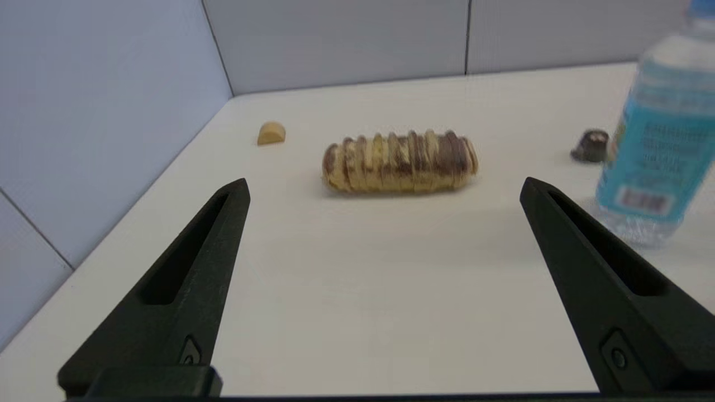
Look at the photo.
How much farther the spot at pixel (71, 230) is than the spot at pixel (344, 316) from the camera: 8 cm.
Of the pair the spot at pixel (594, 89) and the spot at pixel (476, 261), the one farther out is the spot at pixel (594, 89).
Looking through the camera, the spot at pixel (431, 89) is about 56 cm away.
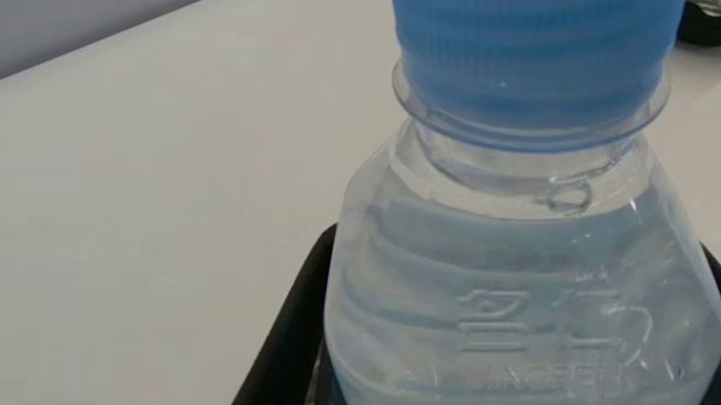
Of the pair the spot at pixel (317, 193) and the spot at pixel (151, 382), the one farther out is the spot at pixel (317, 193).
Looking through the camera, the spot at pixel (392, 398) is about 9 cm away.
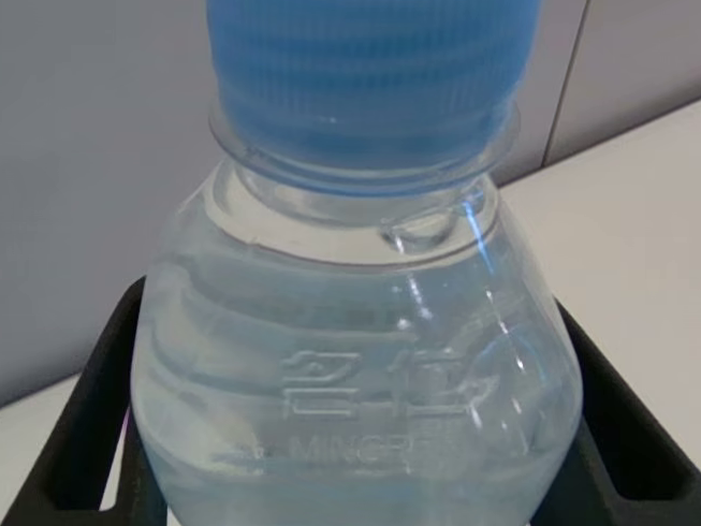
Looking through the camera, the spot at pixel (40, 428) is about 24 cm away.
